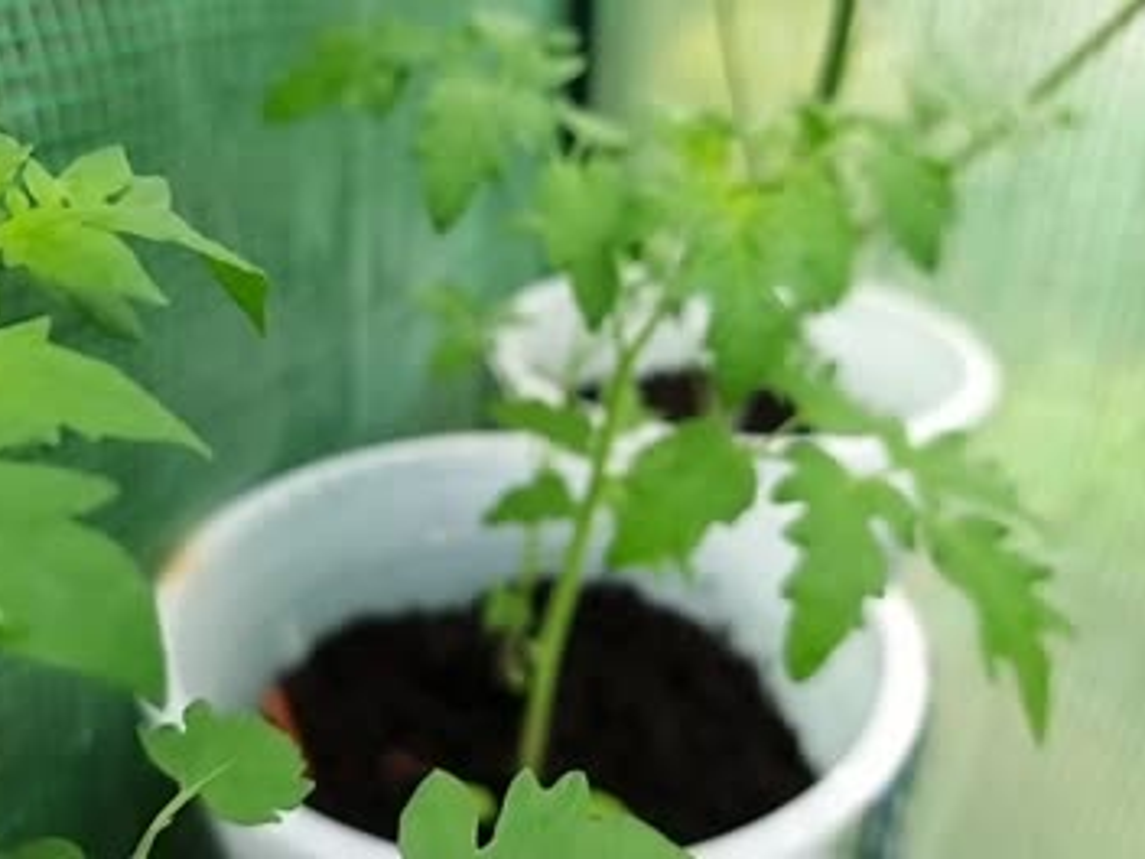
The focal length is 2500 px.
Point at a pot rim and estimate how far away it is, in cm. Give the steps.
Position in the image: (866, 291)
Edges: (496, 336), (996, 369)
Size in the image = sqrt((996 - 496)**2 + (369 - 336)**2) = 501 px
Real size ~ 21.9 cm
Distance from the camera = focal length * real size / size in the image = 2500 * 21.9 / 501 = 109.3 cm
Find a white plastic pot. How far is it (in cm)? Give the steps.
Position in the image: (853, 336)
Edges: (496, 343), (996, 369)
Size in the image = sqrt((996 - 496)**2 + (369 - 343)**2) = 501 px
Real size ~ 23.1 cm
Distance from the camera = focal length * real size / size in the image = 2500 * 23.1 / 501 = 115.3 cm
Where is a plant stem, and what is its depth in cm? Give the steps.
Position in the image: (577, 558)
Edges: (522, 766), (658, 307)
Size in the image = sqrt((658 - 522)**2 + (766 - 307)**2) = 479 px
Real size ~ 18.3 cm
Distance from the camera = focal length * real size / size in the image = 2500 * 18.3 / 479 = 95.5 cm
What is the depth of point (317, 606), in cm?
107.7
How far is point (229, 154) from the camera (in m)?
0.964
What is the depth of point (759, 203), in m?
0.837
